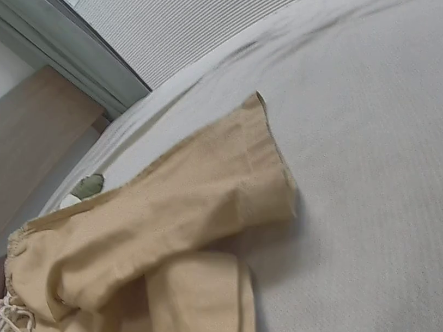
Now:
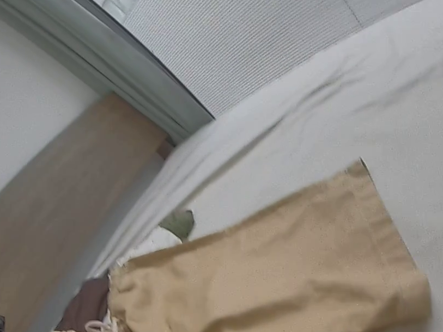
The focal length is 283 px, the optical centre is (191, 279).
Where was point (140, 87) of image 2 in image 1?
[75, 60]
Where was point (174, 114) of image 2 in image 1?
[113, 90]
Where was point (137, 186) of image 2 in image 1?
[70, 162]
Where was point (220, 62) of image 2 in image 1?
[158, 34]
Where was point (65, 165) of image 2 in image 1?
out of view
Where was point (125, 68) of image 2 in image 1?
[61, 40]
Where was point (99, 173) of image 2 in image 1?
[29, 148]
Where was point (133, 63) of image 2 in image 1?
[69, 35]
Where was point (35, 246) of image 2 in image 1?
out of view
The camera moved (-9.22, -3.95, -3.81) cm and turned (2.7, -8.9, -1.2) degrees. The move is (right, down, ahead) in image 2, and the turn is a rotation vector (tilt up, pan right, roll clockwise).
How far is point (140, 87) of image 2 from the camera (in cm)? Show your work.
Same point in image 1: (75, 60)
Lens distortion: too large to triangulate
Estimated depth ≈ 119.2 cm
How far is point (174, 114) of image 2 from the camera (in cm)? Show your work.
Same point in image 1: (113, 90)
Lens distortion: too large to triangulate
Estimated depth ≈ 128.6 cm
